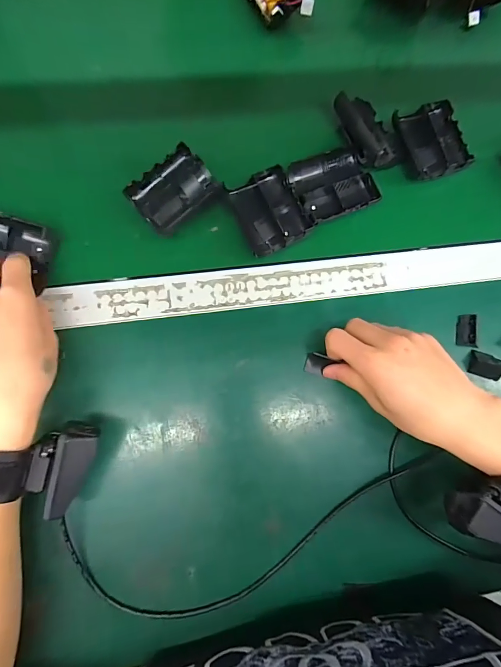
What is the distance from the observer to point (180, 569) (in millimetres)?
323

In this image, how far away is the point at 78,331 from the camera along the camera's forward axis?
1.102 feet

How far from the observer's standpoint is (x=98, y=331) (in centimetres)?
34.1

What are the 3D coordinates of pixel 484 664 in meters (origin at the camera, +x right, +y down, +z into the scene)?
(0.140, 0.198, 0.218)

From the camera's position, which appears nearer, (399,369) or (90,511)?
(399,369)

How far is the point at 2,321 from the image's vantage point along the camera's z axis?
265mm

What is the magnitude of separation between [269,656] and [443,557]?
176 millimetres

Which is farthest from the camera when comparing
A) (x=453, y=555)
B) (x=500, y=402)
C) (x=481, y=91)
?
(x=481, y=91)

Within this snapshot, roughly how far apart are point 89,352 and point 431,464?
0.33 metres

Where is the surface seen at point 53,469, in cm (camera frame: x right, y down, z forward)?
(-14.7, 10.2, 27.4)

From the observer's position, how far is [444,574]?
32.4cm

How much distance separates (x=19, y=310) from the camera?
0.27 m

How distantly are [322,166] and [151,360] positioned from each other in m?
0.27

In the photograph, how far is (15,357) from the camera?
261 millimetres

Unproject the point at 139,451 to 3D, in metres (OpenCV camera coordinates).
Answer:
(-0.101, 0.108, 0.335)

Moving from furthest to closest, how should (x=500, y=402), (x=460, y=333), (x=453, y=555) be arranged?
(x=460, y=333) → (x=453, y=555) → (x=500, y=402)

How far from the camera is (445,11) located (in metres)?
0.46

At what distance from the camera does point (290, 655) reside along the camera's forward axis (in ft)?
0.85

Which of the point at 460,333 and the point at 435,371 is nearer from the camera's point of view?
the point at 435,371

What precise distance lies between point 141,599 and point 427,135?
1.748 ft

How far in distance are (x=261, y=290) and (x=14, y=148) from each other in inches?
26.75

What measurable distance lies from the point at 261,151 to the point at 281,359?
63.8 centimetres
